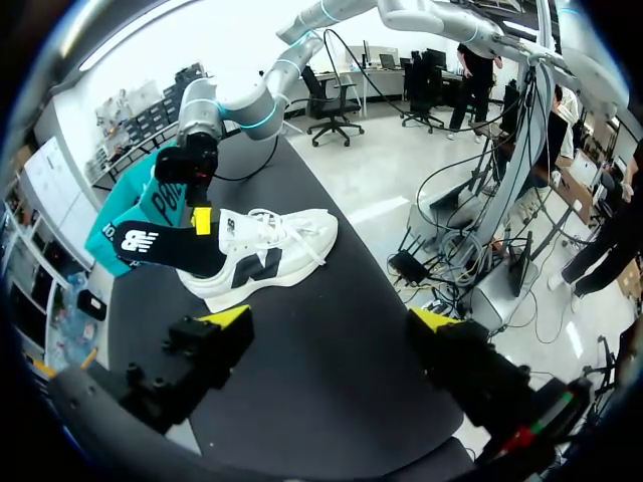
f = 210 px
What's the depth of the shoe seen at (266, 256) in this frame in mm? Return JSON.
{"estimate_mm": 311}
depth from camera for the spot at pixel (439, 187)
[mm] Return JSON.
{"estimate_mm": 1606}
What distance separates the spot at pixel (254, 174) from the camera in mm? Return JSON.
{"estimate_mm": 591}
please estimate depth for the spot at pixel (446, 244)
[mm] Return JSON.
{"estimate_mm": 950}
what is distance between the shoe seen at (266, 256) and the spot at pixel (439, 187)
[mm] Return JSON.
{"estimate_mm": 1742}
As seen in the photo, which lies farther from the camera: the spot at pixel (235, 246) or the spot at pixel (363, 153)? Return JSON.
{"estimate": "spot at pixel (363, 153)"}
